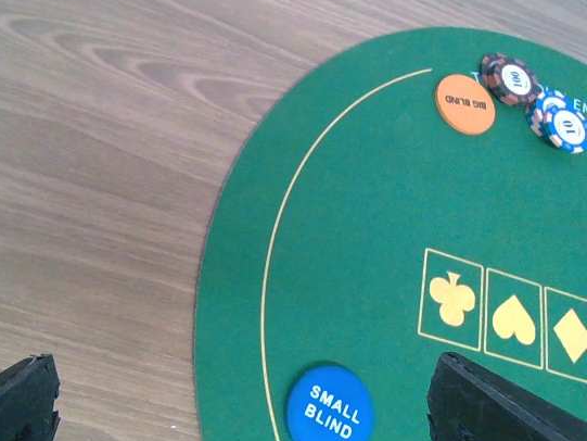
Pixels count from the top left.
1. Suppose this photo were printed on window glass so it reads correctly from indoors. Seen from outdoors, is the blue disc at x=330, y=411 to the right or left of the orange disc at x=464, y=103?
right
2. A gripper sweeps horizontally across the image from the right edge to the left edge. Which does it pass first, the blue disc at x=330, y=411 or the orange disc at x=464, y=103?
the orange disc
